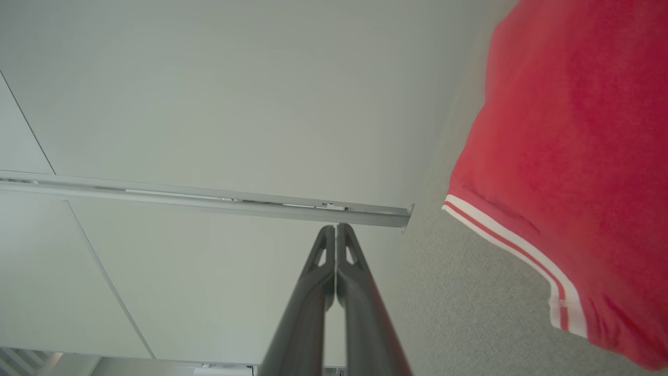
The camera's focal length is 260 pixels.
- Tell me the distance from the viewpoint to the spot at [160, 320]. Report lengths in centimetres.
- The spot at [160, 320] appears at a camera distance of 107.0 centimetres.
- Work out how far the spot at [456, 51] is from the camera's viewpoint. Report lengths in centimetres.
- From the viewpoint of this photo, the spot at [456, 51] is 54.3 centimetres away.
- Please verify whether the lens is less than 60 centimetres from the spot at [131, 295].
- No
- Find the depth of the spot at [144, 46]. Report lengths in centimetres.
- The spot at [144, 46] is at a depth of 53.2 centimetres.
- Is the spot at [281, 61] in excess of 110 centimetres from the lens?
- No
